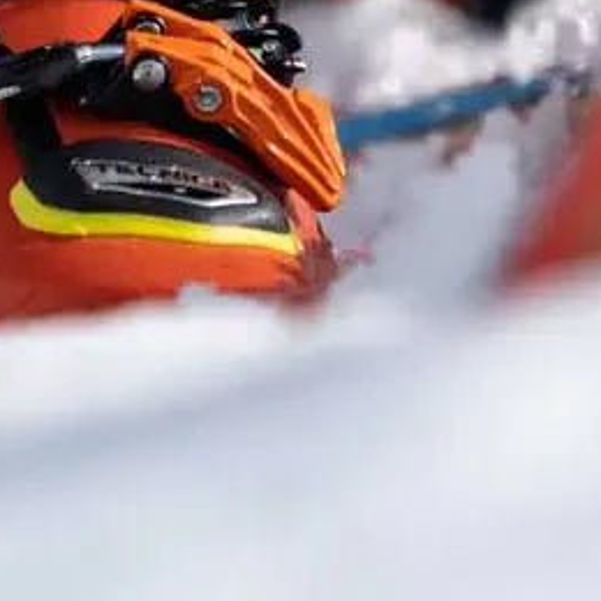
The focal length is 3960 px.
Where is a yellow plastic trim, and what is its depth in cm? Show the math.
Pixel: (139, 225)
Edges: (12, 209), (301, 246)
Apparent size = sqrt((301 - 12)**2 + (246 - 209)**2) = 291 px
Real size ~ 5.1 cm
Distance from the camera = focal length * real size / apparent size = 3960 * 5.1 / 291 = 69.4 cm
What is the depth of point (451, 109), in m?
0.934
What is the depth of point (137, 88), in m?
0.710
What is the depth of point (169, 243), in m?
0.688
